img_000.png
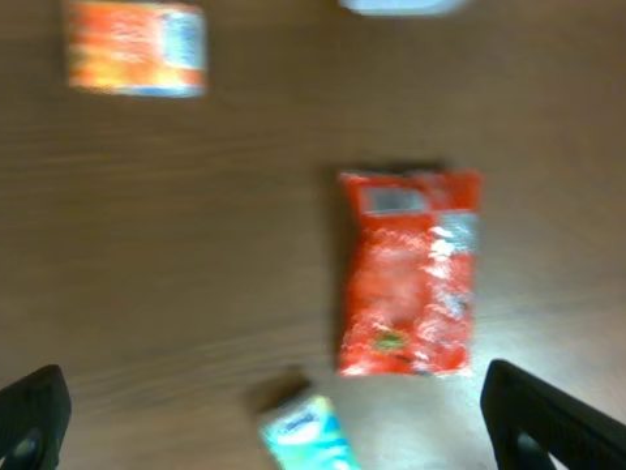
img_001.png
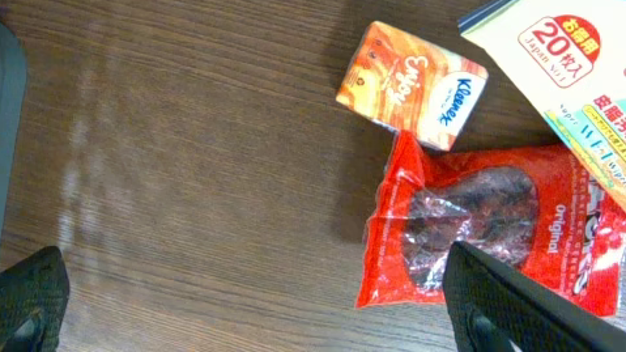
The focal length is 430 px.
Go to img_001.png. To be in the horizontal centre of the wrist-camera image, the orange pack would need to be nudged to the left.
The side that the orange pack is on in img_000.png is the left.
